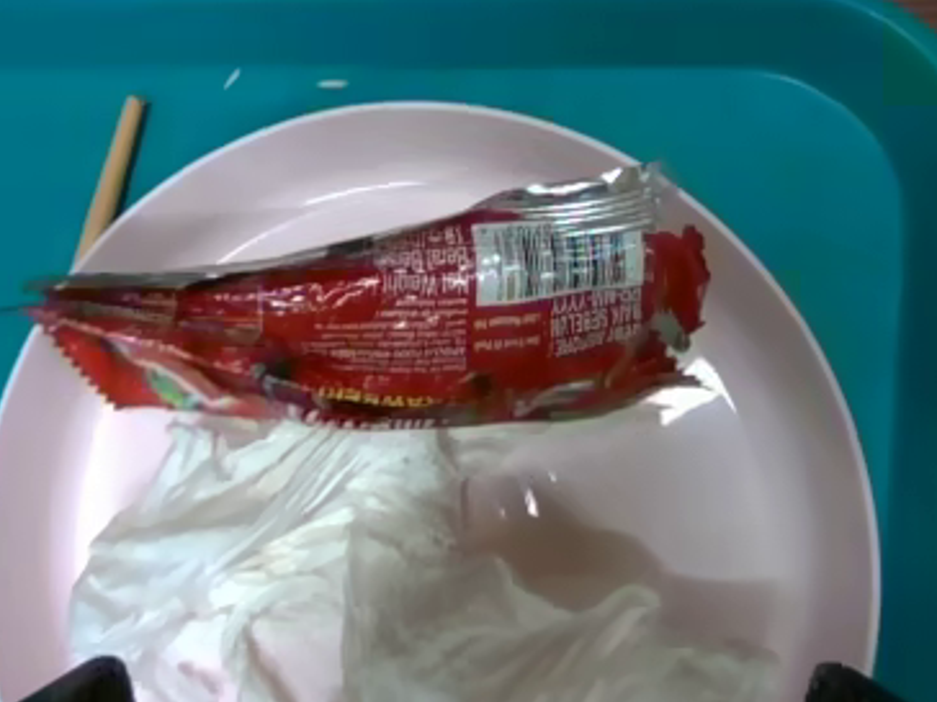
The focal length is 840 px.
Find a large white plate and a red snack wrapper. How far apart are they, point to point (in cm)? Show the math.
Large white plate: at (796, 497), depth ≈ 16.2 cm
Red snack wrapper: at (395, 327), depth ≈ 15.6 cm
Offset in the image plane ≈ 8.4 cm
Depth offset = 16.2 − 15.6 = 0.6 cm
Straight-line distance = √(offset in the image plane² + depth offset²) = √(8.4² + 0.6²) = 8.4 cm
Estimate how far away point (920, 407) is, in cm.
16.4
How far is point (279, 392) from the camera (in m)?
0.16
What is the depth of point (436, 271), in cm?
15.3
